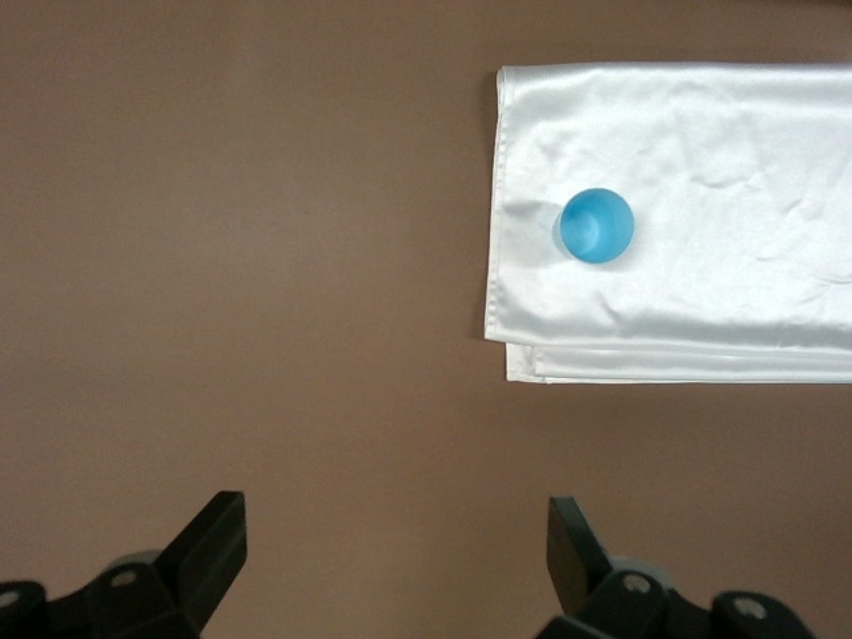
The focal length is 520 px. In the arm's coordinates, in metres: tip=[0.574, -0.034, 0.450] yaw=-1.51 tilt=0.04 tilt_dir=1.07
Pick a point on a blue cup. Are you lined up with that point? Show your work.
Blue cup: pixel (595, 222)
Where the gripper would land: (433, 351)
Gap right in the image ≈ 0.174 m
Gap up in the image ≈ 0.138 m
Image right, in the arm's axes = (cos(yaw), sin(yaw)) = (cos(-1.51), sin(-1.51)) = (0.061, -0.998)
Image up, in the arm's axes = (-sin(yaw), cos(yaw)) = (0.998, 0.061)
Move = gap right · image right + gap up · image up = 0.174 · (0.061, -0.998) + 0.138 · (0.998, 0.061) = (0.148, -0.165) m
Goal = tip + move = (0.574, -0.034) + (0.148, -0.165) = (0.722, -0.199) m
Length of the move = √(0.148² + (-0.165)²) = 0.222 m
Lined up (within 0.02 m)? 0.222 ≥ 0.02, so no
